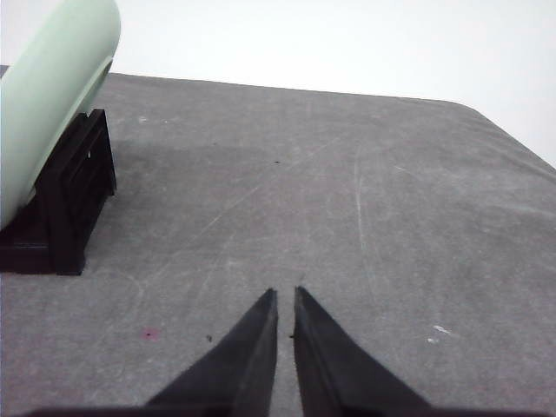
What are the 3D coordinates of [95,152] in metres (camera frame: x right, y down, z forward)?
(-0.150, -0.043, 0.312)

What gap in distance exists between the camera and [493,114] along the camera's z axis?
75.0 centimetres

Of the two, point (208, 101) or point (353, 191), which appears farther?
point (208, 101)

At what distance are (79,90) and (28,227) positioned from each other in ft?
0.352

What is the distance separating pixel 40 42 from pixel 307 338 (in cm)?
19.5

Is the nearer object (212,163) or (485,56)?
(212,163)

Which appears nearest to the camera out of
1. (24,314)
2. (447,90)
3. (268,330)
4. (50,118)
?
(268,330)

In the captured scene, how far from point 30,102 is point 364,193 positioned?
12.12 inches

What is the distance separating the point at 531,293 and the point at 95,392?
0.315 meters

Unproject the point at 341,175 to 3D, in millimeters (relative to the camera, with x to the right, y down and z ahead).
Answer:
(64, -36, 446)

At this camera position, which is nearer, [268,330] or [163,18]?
[268,330]

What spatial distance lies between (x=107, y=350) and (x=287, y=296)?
119 millimetres

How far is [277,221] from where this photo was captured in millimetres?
357

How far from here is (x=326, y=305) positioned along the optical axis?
0.279 metres

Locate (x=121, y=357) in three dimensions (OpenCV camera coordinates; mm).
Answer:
(-95, 87, 228)

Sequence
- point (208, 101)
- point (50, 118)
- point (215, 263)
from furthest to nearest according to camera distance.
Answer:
1. point (208, 101)
2. point (215, 263)
3. point (50, 118)

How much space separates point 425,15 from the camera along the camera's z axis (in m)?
0.651

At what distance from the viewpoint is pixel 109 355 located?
22.8cm

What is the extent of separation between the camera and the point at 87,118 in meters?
0.309

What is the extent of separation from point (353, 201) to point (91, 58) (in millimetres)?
263

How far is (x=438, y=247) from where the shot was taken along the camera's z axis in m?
0.351

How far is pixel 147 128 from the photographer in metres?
0.492

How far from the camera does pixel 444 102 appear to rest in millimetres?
736
